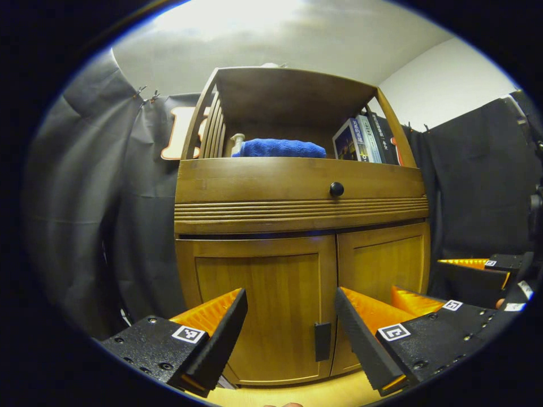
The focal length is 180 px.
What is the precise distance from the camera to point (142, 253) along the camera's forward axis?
543 mm

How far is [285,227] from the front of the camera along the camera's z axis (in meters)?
0.285

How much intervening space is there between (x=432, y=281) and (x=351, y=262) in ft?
3.626

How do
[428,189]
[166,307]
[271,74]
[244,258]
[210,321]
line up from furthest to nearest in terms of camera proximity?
[428,189]
[166,307]
[271,74]
[244,258]
[210,321]

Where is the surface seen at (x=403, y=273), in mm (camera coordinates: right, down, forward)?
(289, 181, 296)

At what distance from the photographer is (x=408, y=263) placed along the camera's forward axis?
0.301 meters

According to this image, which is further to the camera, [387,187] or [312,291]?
[387,187]

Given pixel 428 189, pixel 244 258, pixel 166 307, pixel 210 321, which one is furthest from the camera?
pixel 428 189

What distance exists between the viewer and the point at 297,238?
288mm

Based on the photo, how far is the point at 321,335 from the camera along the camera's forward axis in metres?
0.228

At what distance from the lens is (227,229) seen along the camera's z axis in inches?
10.81

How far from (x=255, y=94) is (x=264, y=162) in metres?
0.436

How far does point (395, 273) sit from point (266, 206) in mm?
319

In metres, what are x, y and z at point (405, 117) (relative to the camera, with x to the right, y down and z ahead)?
(1.144, -0.882, 1.083)

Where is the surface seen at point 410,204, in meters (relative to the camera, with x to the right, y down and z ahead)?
(0.306, 0.002, 0.315)

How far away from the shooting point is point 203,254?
26.6cm

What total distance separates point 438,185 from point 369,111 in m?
0.925

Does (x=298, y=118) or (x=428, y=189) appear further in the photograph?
(x=428, y=189)

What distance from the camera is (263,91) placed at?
531 millimetres

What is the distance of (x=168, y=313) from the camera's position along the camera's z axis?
51.7cm

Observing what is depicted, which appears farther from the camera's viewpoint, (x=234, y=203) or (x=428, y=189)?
(x=428, y=189)

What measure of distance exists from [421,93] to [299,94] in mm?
1418

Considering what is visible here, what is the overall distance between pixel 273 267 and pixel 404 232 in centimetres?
28.9
